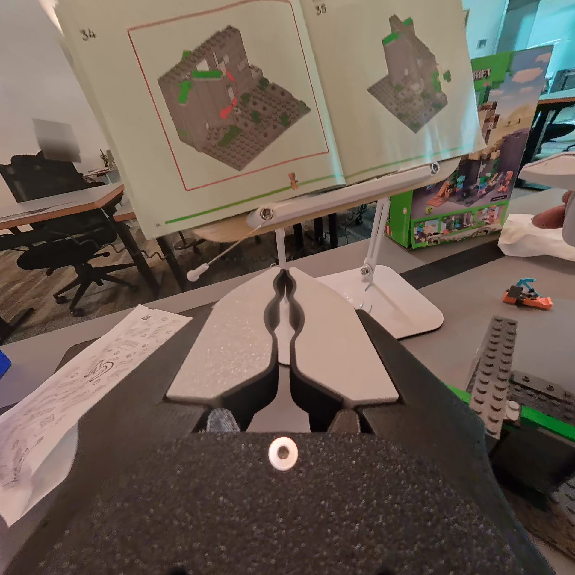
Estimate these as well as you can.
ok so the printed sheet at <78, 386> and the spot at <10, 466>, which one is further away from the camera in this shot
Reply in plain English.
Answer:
That would be the printed sheet at <78, 386>.
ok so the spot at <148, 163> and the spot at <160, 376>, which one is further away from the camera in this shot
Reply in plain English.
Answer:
That would be the spot at <148, 163>.
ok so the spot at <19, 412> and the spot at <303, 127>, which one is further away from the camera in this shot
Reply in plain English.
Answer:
That would be the spot at <19, 412>.
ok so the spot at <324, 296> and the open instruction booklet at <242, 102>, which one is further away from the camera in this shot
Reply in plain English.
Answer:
That would be the open instruction booklet at <242, 102>.
